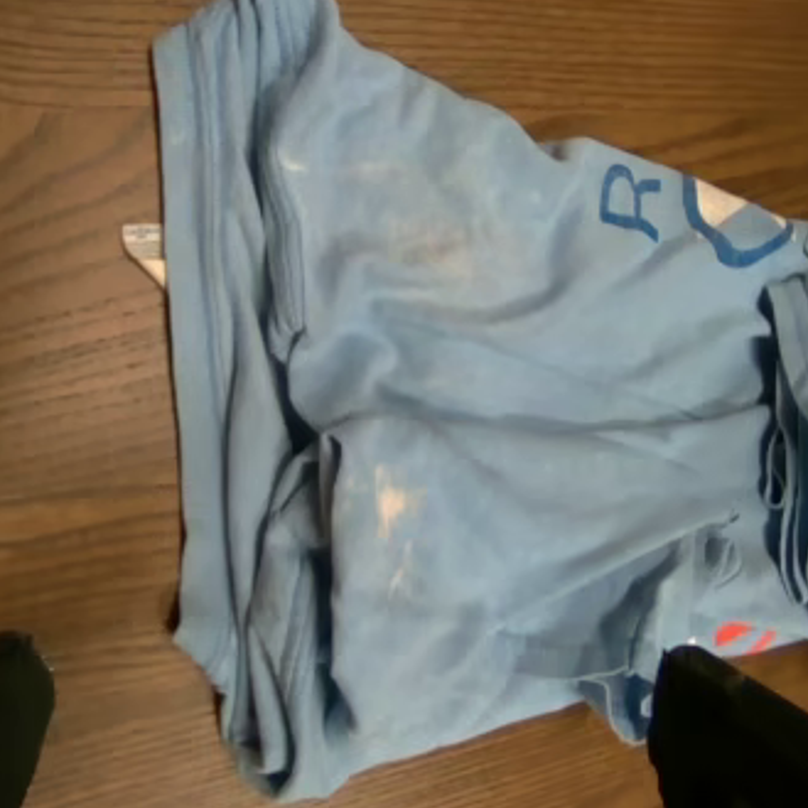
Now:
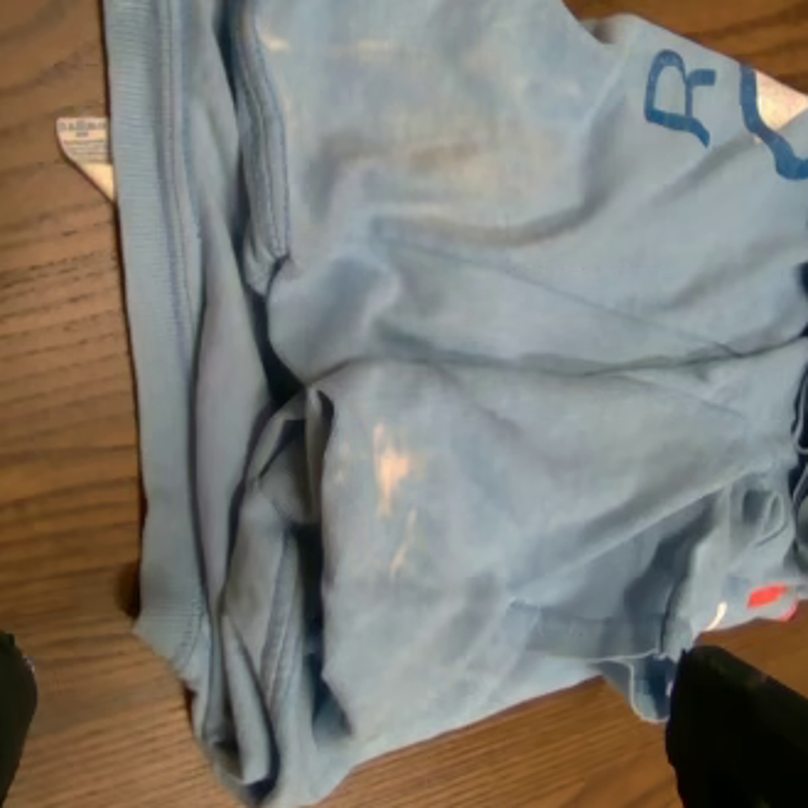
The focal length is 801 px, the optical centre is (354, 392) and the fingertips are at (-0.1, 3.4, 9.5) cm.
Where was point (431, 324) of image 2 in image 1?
[423, 387]
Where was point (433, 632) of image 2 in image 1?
[427, 645]
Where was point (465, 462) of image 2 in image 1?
[453, 502]
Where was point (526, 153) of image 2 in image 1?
[498, 249]
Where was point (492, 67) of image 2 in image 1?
[467, 182]
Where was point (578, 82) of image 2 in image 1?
[540, 192]
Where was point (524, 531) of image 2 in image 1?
[508, 565]
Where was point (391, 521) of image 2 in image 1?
[390, 548]
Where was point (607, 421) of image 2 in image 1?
[580, 472]
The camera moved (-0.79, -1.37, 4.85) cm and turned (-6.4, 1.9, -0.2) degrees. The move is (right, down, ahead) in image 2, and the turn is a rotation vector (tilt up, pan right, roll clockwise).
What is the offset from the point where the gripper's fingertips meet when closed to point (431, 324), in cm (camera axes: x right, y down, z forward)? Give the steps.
In image 1: (423, 387)
Lens distortion: small
Without the rotation = (423, 387) rotated by (6.4, -1.9, 0.2) degrees = (397, 297)
Shift in x = 397 - 431 = -34 px
Pixels from centre = 397 - 354 = 43 px
Depth = (focal length × move right - pixels from centre × move ahead) / shift = (801 × (-0.79) - 43 × 4.85) / (-34) = (-632.79 - 208.55) / (-34) = -841.34 / (-34) = 24.7 cm
Right of the camera = (x - centre x) × depth / focal length = (431 - 354) × 24.7 / 801 = 2.4 cm
Down from the camera = (y - centre y) × depth / focal length = (324 - 392) × 24.7 / 801 = -2.1 cm
From the fingertips = (right, down, depth) - fingertips = (2.4, -2.1, 24.7) - (-0.1, 3.4, 9.5) = (2.5, -5.5, 15.2) cm
Between the fingers? no
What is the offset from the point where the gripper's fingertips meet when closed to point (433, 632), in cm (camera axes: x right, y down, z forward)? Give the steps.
In image 1: (427, 645)
Lens distortion: small
Without the rotation = (427, 645) rotated by (6.4, -1.9, 0.2) degrees = (398, 549)
Shift in y = 549 - 632 = -83 px
Pixels from centre = 549 - 392 = 157 px
Depth = (focal length × move down - pixels from centre × move ahead) / shift = (801 × (-1.37) - 157 × 4.85) / (-83) = (-1097.37 - 761.45) / (-83) = -1858.82 / (-83) = 22.4 cm
Right of the camera = (x - centre x) × depth / focal length = (433 - 354) × 22.4 / 801 = 2.2 cm
Down from the camera = (y - centre y) × depth / focal length = (632 - 392) × 22.4 / 801 = 6.7 cm
From the fingertips = (right, down, depth) - fingertips = (2.2, 6.7, 22.4) - (-0.1, 3.4, 9.5) = (2.3, 3.3, 12.9) cm
Between the fingers? no
